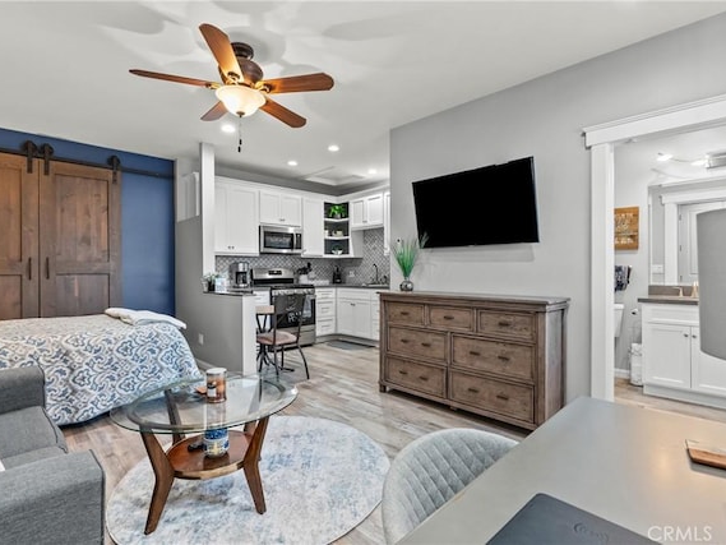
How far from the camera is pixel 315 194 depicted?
6440 mm

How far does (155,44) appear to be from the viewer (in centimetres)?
251

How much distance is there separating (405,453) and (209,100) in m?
3.47

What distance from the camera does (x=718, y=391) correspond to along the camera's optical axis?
3.35 meters

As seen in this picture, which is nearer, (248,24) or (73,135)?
(248,24)

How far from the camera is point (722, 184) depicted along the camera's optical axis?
4180 millimetres

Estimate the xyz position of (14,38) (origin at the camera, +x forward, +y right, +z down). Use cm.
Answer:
(242, -228, -153)

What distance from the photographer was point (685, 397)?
355 cm

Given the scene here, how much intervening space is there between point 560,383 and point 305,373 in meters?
2.61

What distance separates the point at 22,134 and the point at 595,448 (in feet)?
18.7

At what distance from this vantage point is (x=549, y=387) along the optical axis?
9.05ft

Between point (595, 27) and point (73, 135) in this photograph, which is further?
point (73, 135)

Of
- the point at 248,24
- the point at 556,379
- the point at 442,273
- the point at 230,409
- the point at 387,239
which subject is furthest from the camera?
the point at 387,239

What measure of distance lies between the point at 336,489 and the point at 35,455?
4.53 ft

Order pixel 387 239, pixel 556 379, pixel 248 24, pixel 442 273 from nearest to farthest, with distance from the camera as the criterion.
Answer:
pixel 248 24 < pixel 556 379 < pixel 442 273 < pixel 387 239

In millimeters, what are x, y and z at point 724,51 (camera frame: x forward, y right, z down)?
(2363, 2183, -1337)

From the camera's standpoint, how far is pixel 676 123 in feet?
8.19

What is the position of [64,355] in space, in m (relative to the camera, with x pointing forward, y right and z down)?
(2.79, -2.25, 0.62)

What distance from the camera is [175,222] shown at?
5.18 meters

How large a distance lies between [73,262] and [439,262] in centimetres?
424

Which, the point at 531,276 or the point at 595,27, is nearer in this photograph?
the point at 595,27

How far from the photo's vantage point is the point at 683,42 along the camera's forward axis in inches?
98.0

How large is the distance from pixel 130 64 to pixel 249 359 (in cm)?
280
